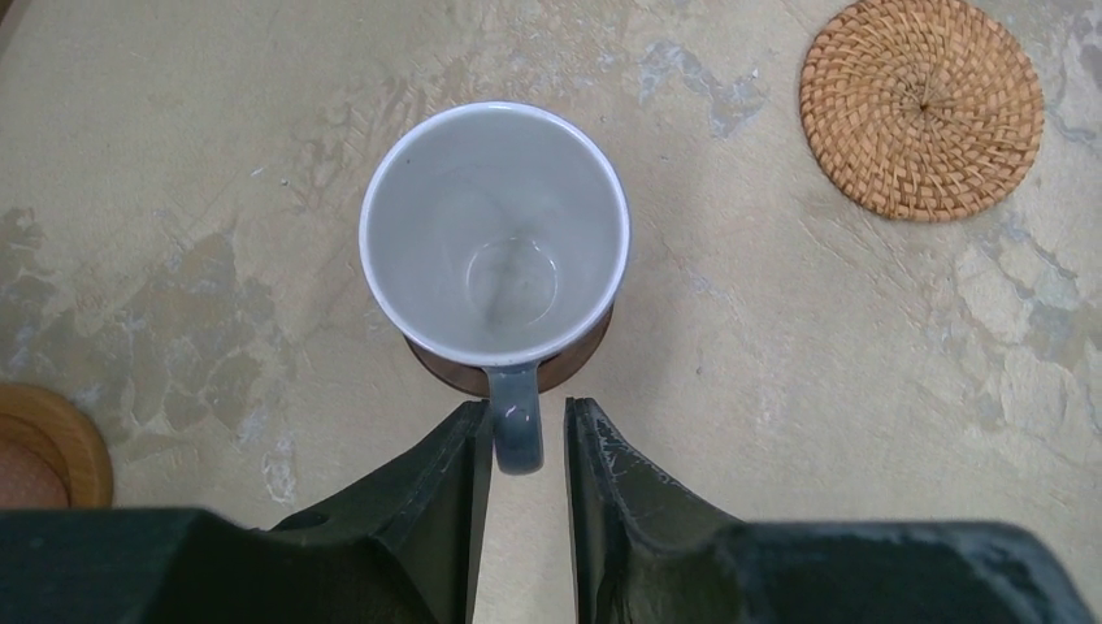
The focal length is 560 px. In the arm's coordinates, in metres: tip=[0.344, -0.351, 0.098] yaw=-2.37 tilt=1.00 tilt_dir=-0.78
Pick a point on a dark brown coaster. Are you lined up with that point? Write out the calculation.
Dark brown coaster: pixel (472, 384)
Spot straight below the gripper: (530, 411)
Offset right in the picture: about -0.027 m
Offset up in the picture: about 0.011 m
Picture right, in the arm's axes = (cos(yaw), sin(yaw)) = (cos(-2.37), sin(-2.37)) = (-0.717, -0.697)
Picture up, in the arm's axes = (-sin(yaw), cos(yaw)) = (0.697, -0.717)
Move = offset right * picture right + offset up * picture up = -0.027 * (-0.717, -0.697) + 0.011 * (0.697, -0.717) = (0.027, 0.011) m
Target = tip + move = (0.344, -0.351) + (0.027, 0.011) = (0.371, -0.340) m
Length of the move = sqrt(0.027^2 + 0.011^2) = 0.029 m
Lined up (within 0.02 m)? 0.029 >= 0.02, so no
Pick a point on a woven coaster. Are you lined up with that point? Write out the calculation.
Woven coaster: pixel (920, 87)
Spot straight below the gripper: (530, 411)
Offset right in the picture: about 0.165 m
Offset up in the picture: about 0.141 m
Picture right, in the arm's axes = (cos(yaw), sin(yaw)) = (cos(-2.37), sin(-2.37)) = (-0.717, -0.697)
Picture up, in the arm's axes = (-sin(yaw), cos(yaw)) = (0.697, -0.717)
Move = offset right * picture right + offset up * picture up = 0.165 * (-0.717, -0.697) + 0.141 * (0.697, -0.717) = (-0.020, -0.216) m
Target = tip + move = (0.344, -0.351) + (-0.020, -0.216) = (0.324, -0.567) m
Length of the move = sqrt((-0.020)^2 + (-0.216)^2) = 0.217 m
Lined up (within 0.02 m)? 0.217 >= 0.02, so no
